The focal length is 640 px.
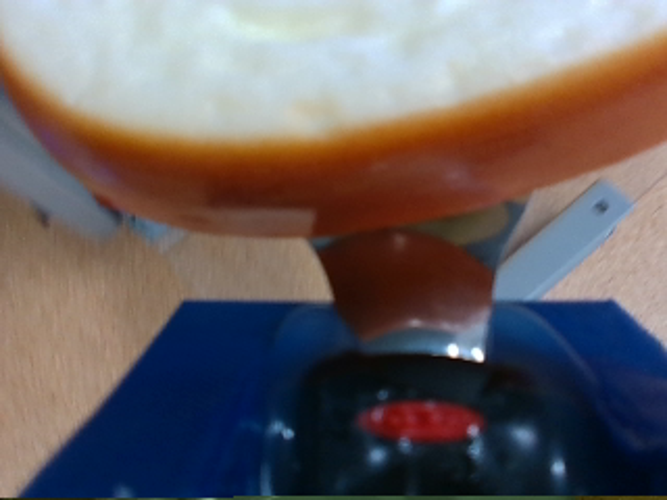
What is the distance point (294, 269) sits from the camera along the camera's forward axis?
396mm

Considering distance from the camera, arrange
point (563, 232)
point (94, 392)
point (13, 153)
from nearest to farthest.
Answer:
point (13, 153), point (563, 232), point (94, 392)

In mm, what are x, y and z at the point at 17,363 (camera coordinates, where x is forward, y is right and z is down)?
(391, -199, 70)

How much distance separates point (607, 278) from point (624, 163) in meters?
0.076

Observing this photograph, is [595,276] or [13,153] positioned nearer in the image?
[13,153]

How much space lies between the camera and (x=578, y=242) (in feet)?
1.081

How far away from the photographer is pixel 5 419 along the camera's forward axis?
38.2cm

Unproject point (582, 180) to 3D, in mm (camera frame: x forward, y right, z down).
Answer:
(400, 149, -43)

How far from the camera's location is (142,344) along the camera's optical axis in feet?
1.277

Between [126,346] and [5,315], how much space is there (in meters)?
0.081

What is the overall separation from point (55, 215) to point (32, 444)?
0.163m

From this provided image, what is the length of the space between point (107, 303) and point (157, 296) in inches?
1.23

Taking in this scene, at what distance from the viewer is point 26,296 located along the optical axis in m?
0.402

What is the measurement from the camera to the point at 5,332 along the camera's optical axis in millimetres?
397

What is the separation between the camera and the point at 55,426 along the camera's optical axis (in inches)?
14.92

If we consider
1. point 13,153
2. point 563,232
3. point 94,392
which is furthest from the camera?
point 94,392

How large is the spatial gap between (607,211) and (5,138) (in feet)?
0.925

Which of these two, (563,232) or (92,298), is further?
(92,298)

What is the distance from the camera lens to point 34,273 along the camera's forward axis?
15.99 inches

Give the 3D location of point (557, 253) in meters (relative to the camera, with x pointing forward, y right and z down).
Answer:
(0.329, 0.110, 0.002)

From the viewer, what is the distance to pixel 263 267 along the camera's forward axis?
0.398 metres

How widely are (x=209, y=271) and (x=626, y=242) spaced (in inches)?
10.09
